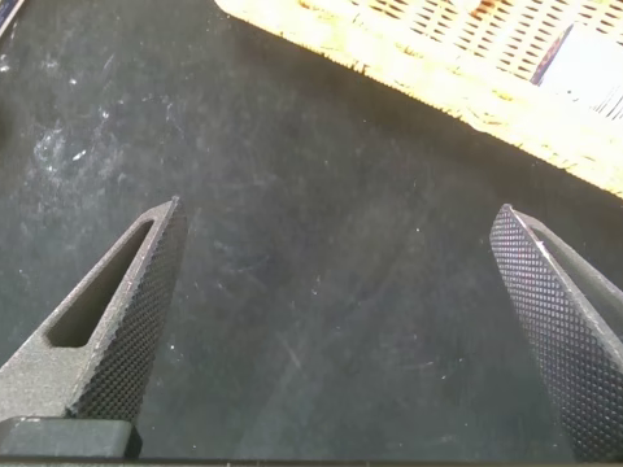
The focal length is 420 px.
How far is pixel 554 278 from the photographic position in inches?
3.86

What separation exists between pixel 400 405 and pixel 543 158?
0.176 m

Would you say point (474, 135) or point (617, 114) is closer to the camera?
point (617, 114)

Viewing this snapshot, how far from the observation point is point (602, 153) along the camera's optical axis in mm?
212

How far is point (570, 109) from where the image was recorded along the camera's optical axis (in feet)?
0.636

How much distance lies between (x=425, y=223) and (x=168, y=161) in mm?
183

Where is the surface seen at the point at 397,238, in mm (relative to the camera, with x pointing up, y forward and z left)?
(-3, 271, -55)

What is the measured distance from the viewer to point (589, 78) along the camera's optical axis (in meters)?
0.207

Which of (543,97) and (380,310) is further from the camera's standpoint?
(380,310)

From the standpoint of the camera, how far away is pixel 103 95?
31.4cm

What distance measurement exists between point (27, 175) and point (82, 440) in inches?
12.53

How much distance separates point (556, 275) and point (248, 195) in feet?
0.719

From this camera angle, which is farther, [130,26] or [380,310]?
[130,26]

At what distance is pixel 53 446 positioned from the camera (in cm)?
6.6

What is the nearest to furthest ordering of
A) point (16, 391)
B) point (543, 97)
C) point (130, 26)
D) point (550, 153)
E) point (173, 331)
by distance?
point (16, 391)
point (543, 97)
point (550, 153)
point (173, 331)
point (130, 26)

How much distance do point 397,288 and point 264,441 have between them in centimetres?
13.4

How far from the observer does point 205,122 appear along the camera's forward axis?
29.9 cm

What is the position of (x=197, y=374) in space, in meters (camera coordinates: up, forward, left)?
(-0.096, 0.286, 0.078)

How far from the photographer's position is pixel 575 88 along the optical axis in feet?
0.686

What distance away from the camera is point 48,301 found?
30.8 cm

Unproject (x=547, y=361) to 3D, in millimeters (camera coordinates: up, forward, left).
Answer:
(-31, 101, -56)

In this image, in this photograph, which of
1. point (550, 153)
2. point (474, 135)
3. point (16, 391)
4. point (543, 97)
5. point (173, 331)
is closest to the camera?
point (16, 391)

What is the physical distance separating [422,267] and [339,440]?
122mm
